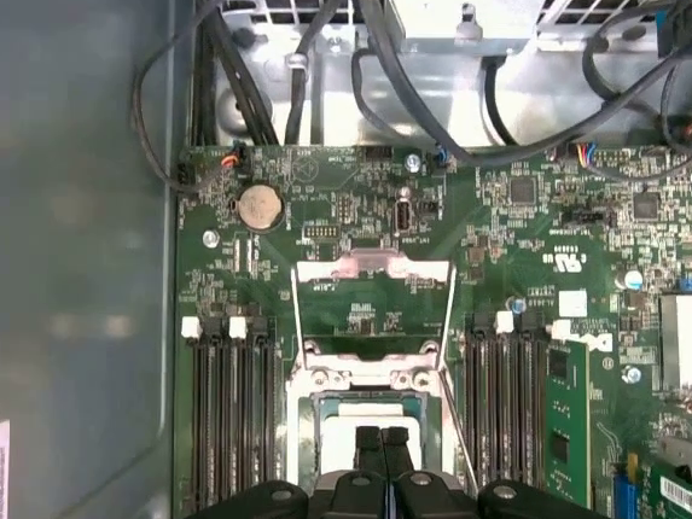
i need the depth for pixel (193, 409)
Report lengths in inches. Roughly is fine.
9 in

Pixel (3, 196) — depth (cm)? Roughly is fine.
12 cm

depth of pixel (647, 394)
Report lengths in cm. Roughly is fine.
22 cm

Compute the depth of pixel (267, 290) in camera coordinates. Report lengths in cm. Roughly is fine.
22 cm

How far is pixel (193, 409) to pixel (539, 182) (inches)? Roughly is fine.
8 in

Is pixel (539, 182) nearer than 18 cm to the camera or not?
No

